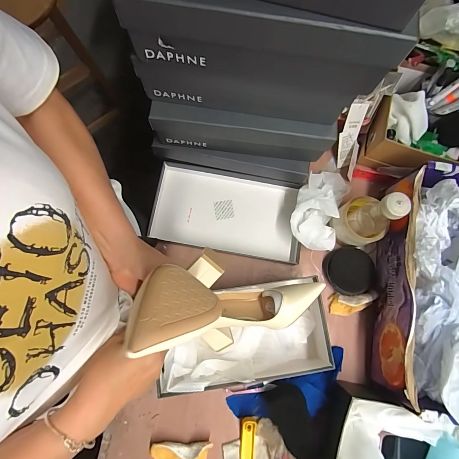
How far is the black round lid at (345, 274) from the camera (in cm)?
59.8
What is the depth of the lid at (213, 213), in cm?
62.0
